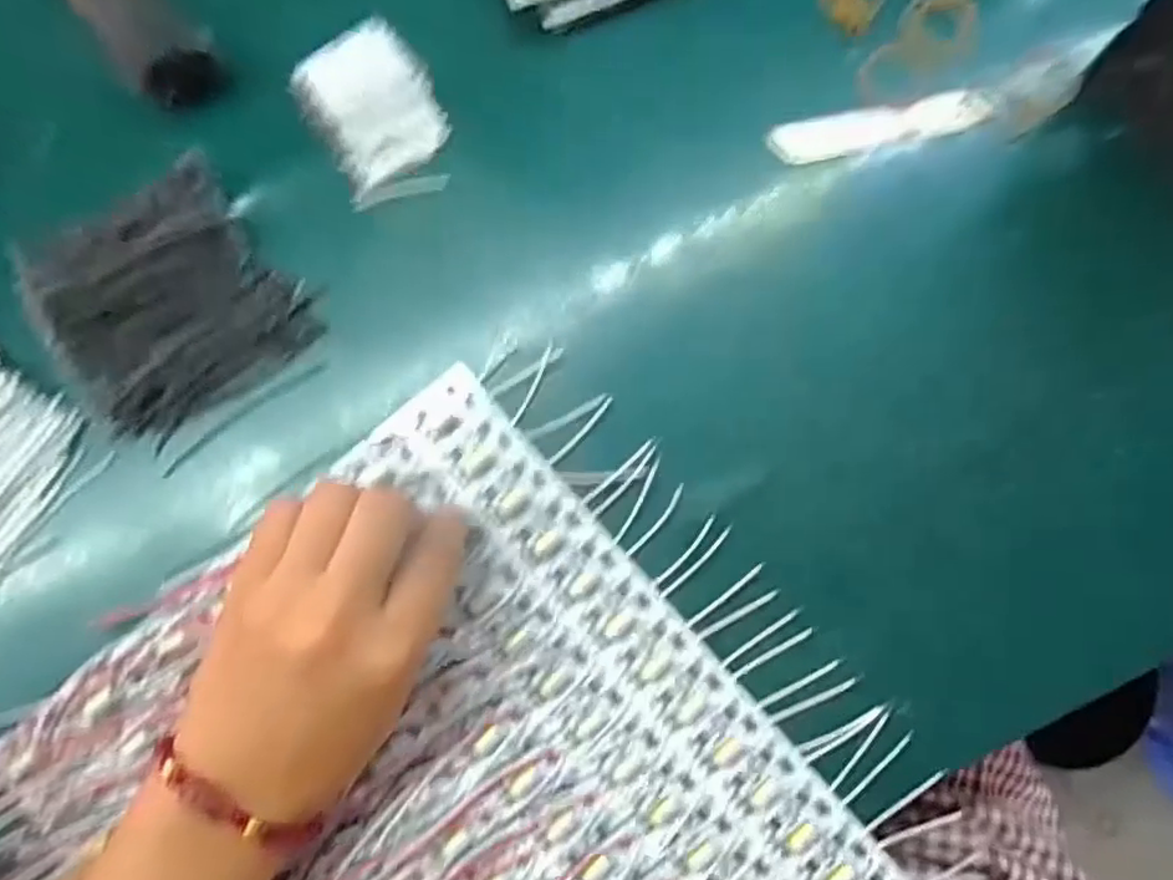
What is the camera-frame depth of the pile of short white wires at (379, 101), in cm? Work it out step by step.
Opposite edges: (344, 32), (434, 191)
True size across the line of sight ≈ 8.0 cm
Apparent size = √((434 − 344)² + (191 − 32)²) = 183 px
Focal length ≈ 770 px
Depth = focal length × true size ÷ apparent size = 770 × 8.0 ÷ 183 = 33.7 cm
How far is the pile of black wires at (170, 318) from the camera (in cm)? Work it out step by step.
Opposite edges: (91, 414), (300, 282)
True size across the line of sight ≈ 10.3 cm
Apparent size = √((300 − 91)² + (414 − 282)²) = 247 px
Depth = focal length × true size ÷ apparent size = 770 × 10.3 ÷ 247 = 32.1 cm
